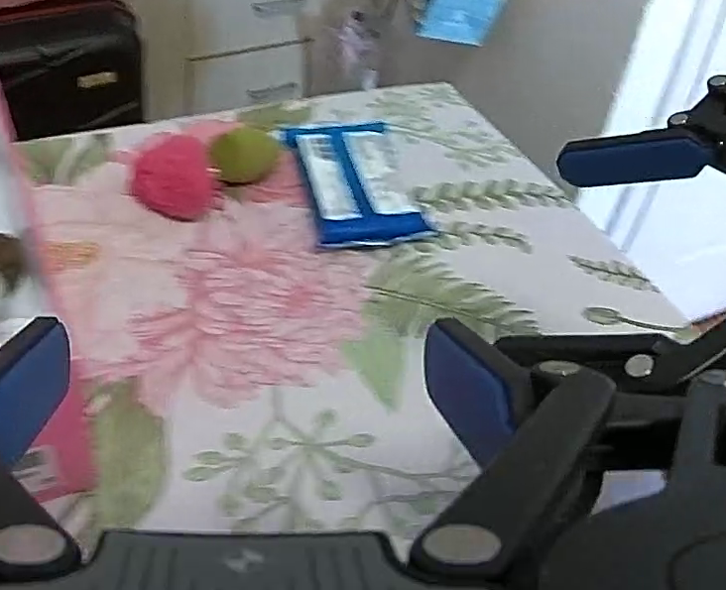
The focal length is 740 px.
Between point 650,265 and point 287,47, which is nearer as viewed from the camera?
point 650,265

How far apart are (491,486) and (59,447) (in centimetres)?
26.4

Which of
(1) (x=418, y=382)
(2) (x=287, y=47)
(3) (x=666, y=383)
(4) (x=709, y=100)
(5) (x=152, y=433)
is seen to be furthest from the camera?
(2) (x=287, y=47)

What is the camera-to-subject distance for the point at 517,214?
55.2cm

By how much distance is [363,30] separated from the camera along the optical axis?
1.274 meters

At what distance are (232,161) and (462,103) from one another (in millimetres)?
250

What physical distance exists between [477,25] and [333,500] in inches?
30.71

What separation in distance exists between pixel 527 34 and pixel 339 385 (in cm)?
71.2

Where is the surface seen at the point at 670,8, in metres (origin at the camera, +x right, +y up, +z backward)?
(0.379, 0.318, -0.782)

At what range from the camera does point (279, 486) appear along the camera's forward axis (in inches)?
14.33

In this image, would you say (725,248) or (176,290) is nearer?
(176,290)

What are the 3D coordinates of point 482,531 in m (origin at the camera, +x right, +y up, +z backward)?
(0.012, -0.023, -0.070)

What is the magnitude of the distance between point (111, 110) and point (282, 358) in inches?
26.29

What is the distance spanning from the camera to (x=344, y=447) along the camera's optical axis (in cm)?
38.8

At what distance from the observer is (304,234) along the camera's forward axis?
0.498 meters

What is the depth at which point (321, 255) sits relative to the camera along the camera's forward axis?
48.6 centimetres

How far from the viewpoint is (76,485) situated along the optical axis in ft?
1.074

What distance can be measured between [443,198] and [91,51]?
580 millimetres

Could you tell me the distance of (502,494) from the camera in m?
0.076

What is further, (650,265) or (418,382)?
(650,265)

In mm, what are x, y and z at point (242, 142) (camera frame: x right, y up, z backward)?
(-84, 106, -505)

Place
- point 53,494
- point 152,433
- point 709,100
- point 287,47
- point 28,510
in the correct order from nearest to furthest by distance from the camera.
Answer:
point 28,510
point 709,100
point 53,494
point 152,433
point 287,47

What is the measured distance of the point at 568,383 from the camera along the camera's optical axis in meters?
0.104
